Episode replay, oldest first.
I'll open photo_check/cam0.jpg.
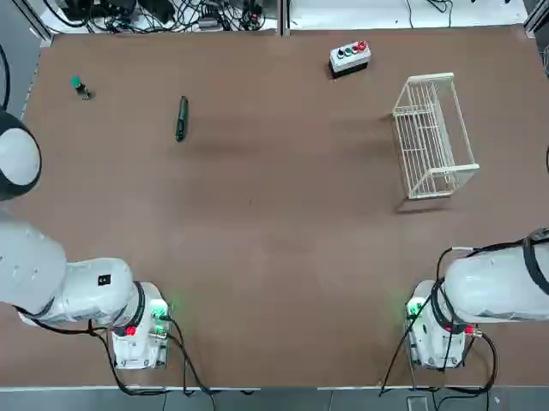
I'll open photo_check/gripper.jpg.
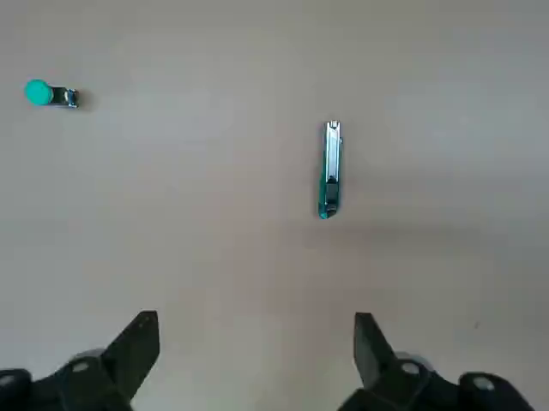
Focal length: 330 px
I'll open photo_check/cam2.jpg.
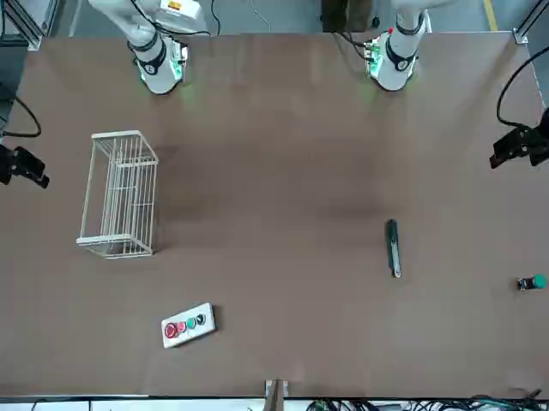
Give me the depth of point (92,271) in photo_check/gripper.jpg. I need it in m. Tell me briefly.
About 0.627 metres.
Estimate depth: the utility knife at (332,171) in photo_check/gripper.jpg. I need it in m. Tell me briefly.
0.580 metres, roughly.
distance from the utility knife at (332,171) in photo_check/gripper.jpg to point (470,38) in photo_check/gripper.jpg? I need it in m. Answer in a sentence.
My estimate is 0.313 metres.
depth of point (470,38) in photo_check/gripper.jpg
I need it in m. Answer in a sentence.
It's 0.545 metres away.
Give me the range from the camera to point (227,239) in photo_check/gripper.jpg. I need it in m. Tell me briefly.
0.615 metres, roughly.
